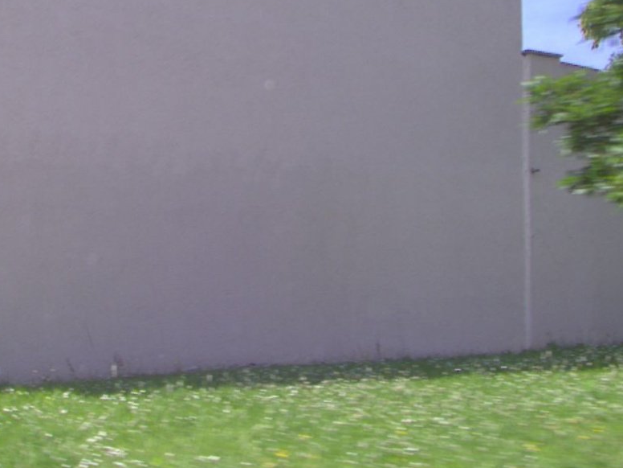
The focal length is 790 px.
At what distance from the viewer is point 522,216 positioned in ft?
40.1

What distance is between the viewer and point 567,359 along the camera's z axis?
1082 cm

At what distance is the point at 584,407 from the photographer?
668cm

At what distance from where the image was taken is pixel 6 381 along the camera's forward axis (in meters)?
7.95

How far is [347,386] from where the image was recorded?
771 centimetres

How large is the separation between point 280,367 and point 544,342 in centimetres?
464

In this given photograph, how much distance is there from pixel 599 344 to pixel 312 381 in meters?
6.67

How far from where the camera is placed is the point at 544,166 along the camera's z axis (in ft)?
41.0

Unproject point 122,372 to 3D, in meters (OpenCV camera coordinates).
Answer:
(-2.16, 1.52, 8.73)

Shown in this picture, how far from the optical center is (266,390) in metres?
7.34

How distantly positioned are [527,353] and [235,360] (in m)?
4.81

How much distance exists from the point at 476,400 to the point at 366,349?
3.64m

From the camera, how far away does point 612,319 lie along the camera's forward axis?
13.3m

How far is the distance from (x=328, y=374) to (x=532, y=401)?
2.67 metres

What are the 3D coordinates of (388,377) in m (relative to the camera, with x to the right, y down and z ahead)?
(0.80, 1.48, 8.56)

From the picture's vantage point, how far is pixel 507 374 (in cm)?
904

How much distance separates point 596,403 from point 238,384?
127 inches

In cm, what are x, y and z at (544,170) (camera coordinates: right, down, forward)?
(346, -92, 1249)
